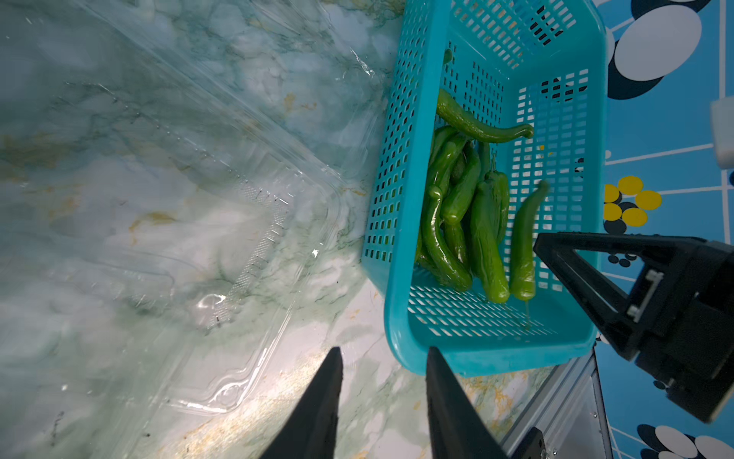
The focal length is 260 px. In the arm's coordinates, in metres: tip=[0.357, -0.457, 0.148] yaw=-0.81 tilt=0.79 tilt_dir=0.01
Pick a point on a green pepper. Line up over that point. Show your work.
Green pepper: at (521, 244)
Where the gripper would land: (288, 297)
Gap right in the picture ≈ 0.175 m
Gap up in the picture ≈ 0.036 m
Picture right, in the arm's axes = (cos(yaw), sin(yaw)) = (cos(-0.81), sin(-0.81)) = (0.689, -0.724)
Picture up, in the arm's axes = (-sin(yaw), cos(yaw)) = (0.724, 0.689)
Move = gap right × picture right + gap up × picture up = 0.175 × (0.689, -0.724) + 0.036 × (0.724, 0.689) = (0.147, -0.102) m
Target = tip + move = (0.357, -0.457) + (0.147, -0.102) = (0.504, -0.559) m
Length of the move = √(0.147² + (-0.102)²) = 0.179 m
Already lined up (within 0.02 m)? 0.179 ≥ 0.02, so no
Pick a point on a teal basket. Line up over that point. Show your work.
Teal basket: at (526, 69)
Where the gripper would land: (288, 297)
Gap right in the picture ≈ 0.306 m
Gap up in the picture ≈ 0.258 m
Picture right, in the arm's axes = (cos(yaw), sin(yaw)) = (cos(-0.81), sin(-0.81)) = (0.689, -0.724)
Picture up, in the arm's axes = (-sin(yaw), cos(yaw)) = (0.724, 0.689)
Move = gap right × picture right + gap up × picture up = 0.306 × (0.689, -0.724) + 0.258 × (0.724, 0.689) = (0.398, -0.044) m
Target = tip + move = (0.357, -0.457) + (0.398, -0.044) = (0.755, -0.501) m
Length of the move = √(0.398² + (-0.044)²) = 0.400 m
Already lined up (within 0.02 m)? 0.400 ≥ 0.02, so no
